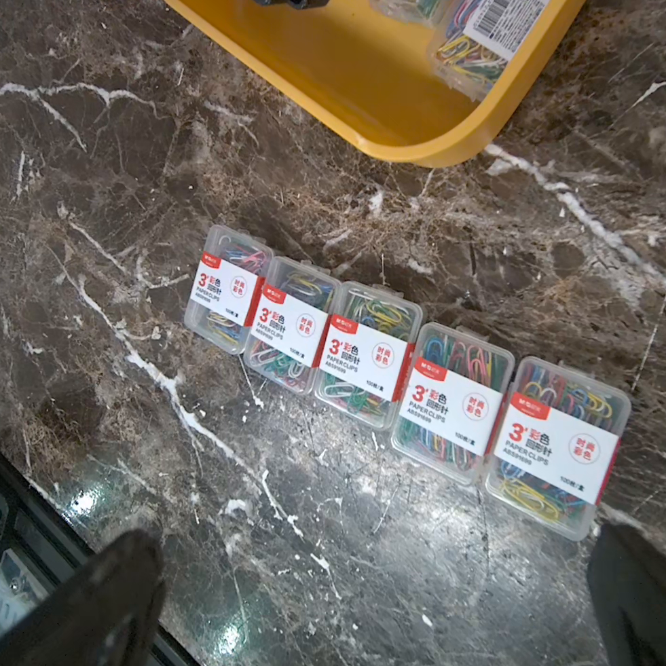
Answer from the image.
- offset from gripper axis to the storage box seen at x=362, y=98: Left 1.1 cm and up 6.2 cm
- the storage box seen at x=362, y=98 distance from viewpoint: 28.1 cm
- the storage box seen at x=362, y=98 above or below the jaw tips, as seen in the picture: Above
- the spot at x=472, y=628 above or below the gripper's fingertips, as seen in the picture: Below
